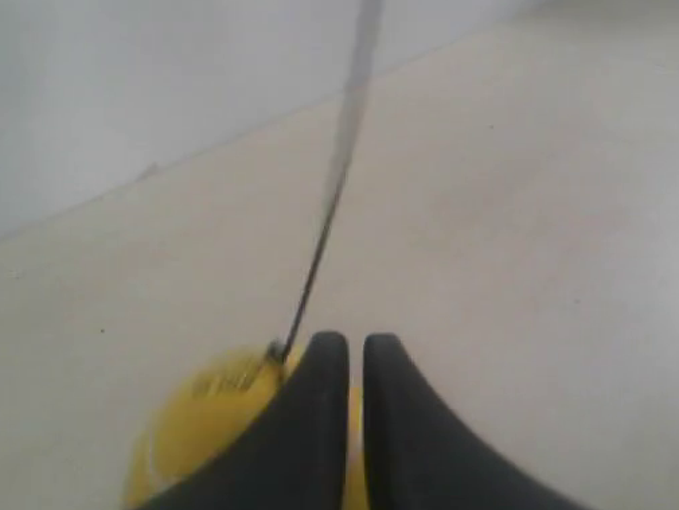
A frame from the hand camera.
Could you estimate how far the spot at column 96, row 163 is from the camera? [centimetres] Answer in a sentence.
The spot at column 96, row 163 is at a depth of 54 centimetres.

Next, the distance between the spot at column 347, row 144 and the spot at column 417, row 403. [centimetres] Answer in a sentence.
The real-world distance between the spot at column 347, row 144 and the spot at column 417, row 403 is approximately 56 centimetres.

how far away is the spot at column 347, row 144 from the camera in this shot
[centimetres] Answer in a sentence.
The spot at column 347, row 144 has a depth from the camera of 65 centimetres.

